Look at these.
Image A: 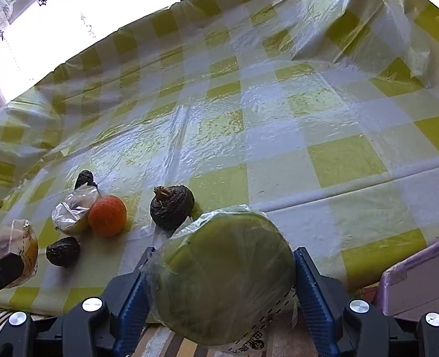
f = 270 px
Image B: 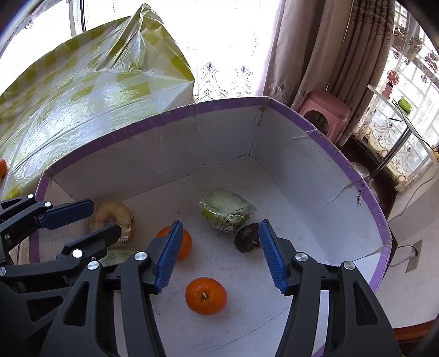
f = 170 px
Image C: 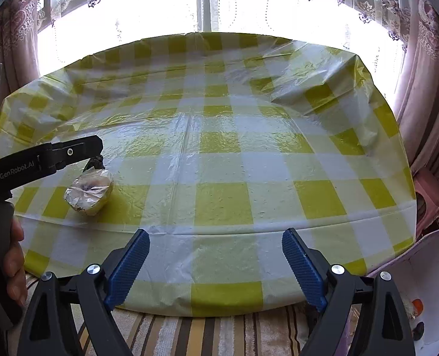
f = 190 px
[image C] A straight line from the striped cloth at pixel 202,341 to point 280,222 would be 0.131 meters long.
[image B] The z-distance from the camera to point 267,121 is 0.222 meters.
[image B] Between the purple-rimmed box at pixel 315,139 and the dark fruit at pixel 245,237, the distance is 0.142 meters.
